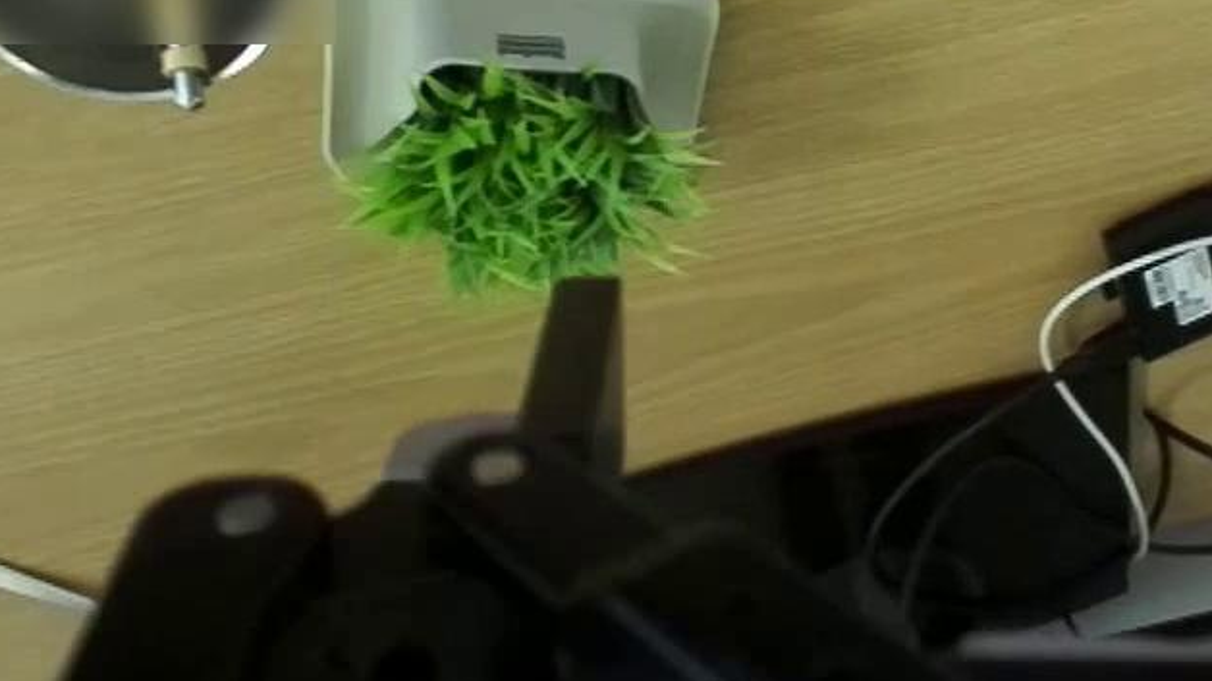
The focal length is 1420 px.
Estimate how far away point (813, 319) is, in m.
0.649
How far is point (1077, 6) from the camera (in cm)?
56.2
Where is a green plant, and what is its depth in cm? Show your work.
Pixel: (531, 174)
Edge pixels: (352, 185), (699, 168)
Size in the image = sqrt((699 - 352)^2 + (185 - 168)^2) = 347 px
True size: about 11.5 cm
Depth = focal length * true size / size in the image = 1420 * 11.5 / 347 = 47.1 cm
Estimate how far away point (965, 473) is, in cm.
71.1
